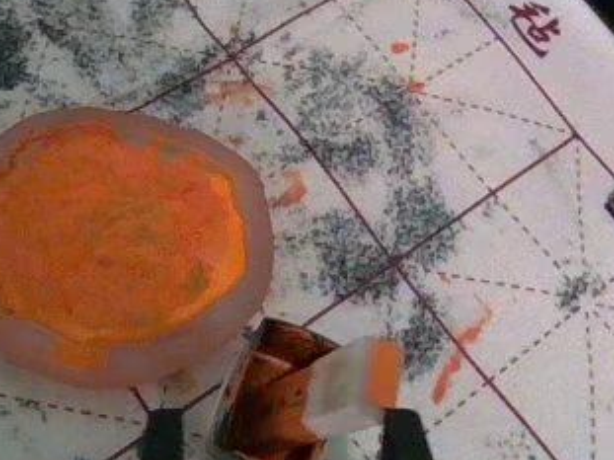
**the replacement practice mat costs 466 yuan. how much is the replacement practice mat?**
it costs 466 yuan.

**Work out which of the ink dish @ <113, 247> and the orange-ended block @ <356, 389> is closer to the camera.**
The orange-ended block

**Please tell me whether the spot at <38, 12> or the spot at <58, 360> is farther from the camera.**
The spot at <38, 12>

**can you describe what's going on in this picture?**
a gripper is near the bottom, with a small pale block that has an orange end between its jaws. to the left is a round, pale-rimmed dish filled with something orange. around them are dark speckled smudges and a few orange smears.

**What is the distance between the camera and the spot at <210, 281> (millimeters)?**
244 mm

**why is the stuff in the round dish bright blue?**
it's not blue, it's orange

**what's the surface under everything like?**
it's a white sheet or mat printed with dark red grid lines and dashed lines, and it's stained.

